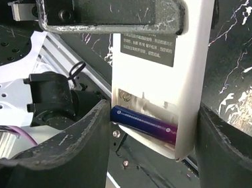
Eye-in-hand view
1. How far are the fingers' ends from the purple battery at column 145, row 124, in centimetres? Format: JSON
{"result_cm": 1.7}
